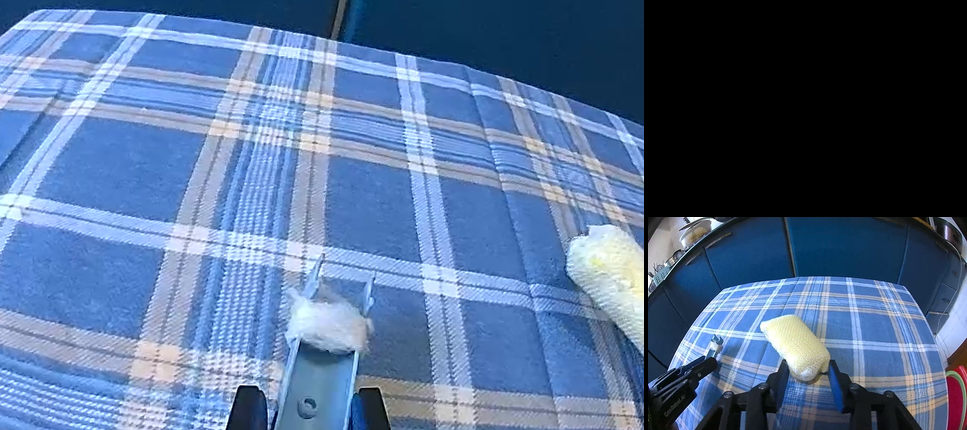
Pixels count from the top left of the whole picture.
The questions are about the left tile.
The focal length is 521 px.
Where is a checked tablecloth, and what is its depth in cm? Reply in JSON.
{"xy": [71, 281], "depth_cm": 14.9}
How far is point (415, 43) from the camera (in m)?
0.461
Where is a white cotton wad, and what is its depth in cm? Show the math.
Position in the image: (327, 324)
Edges: (288, 319), (370, 319)
Size in pixels = 370 - 288 = 82 px
Physical size ≈ 2.1 cm
Distance from the camera = focal length × physical size / size in pixels = 521 × 2.1 / 82 = 13.3 cm
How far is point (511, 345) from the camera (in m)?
0.164
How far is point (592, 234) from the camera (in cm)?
16.3
